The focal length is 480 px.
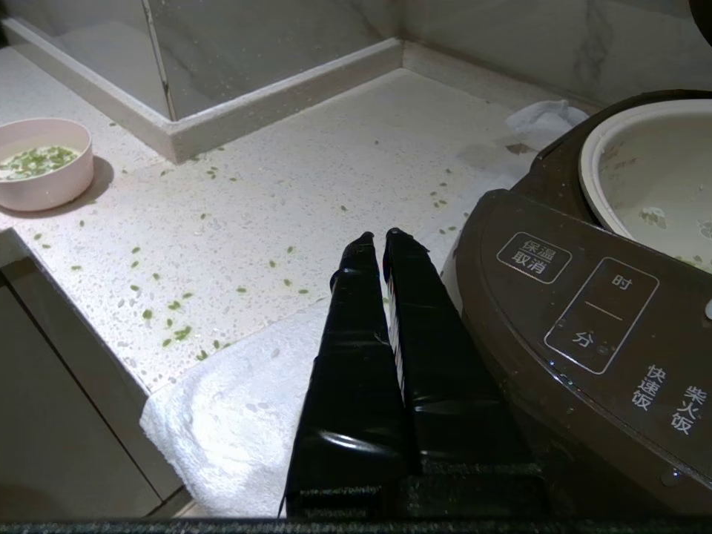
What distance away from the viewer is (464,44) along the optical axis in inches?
27.38

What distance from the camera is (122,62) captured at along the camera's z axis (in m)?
0.55

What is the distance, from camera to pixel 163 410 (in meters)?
0.33

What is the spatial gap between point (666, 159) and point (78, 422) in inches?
30.52

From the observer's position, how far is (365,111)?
0.66 m

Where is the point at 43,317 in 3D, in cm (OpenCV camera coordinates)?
(-37.1, 6.0, 55.8)

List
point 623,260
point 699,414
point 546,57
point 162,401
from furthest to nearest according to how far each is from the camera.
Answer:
point 546,57
point 162,401
point 623,260
point 699,414

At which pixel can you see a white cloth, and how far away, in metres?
(228, 423), 0.321 metres

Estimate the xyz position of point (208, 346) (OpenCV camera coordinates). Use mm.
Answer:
(-116, 63, 371)

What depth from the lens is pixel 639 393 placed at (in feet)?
0.44

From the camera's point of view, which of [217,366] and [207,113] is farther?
[207,113]

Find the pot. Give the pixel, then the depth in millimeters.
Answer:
(702, 163), 344 millimeters

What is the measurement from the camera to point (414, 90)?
70.9 centimetres

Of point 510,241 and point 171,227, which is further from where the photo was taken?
point 171,227

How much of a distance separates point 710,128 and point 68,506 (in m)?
0.96

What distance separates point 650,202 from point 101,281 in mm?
451

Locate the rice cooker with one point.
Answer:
(614, 333)

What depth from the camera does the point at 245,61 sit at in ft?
1.85

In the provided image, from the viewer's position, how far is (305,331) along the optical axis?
37.7 cm

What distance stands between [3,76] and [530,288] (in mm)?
837
